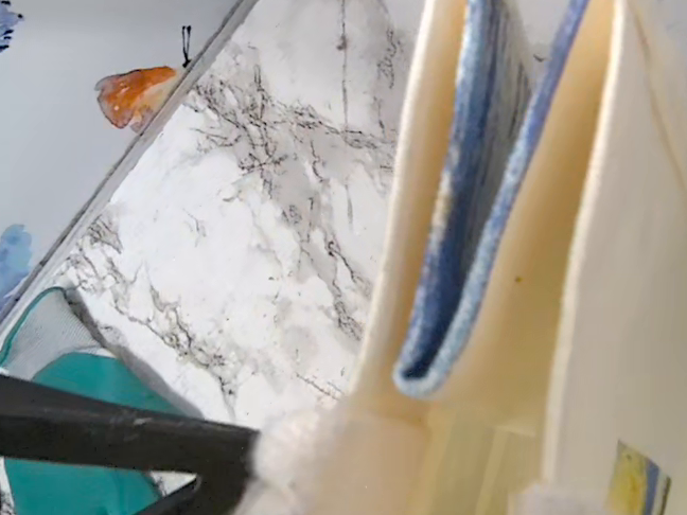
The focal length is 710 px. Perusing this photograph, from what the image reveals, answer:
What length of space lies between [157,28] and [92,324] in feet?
0.719

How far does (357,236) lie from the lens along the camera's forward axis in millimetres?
429

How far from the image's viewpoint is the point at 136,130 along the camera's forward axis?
0.599m

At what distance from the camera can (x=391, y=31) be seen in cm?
45.7

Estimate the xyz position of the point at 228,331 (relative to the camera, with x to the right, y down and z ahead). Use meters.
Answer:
(-0.069, 0.041, 0.453)

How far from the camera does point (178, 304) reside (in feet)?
1.562

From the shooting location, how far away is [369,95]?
0.453 m

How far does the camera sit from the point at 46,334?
50.8cm

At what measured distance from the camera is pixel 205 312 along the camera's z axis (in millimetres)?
465

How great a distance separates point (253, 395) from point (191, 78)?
0.234m

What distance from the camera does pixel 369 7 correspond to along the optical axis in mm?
471

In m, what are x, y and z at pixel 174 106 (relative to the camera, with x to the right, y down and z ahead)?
(-0.122, -0.106, 0.528)

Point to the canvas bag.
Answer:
(619, 222)
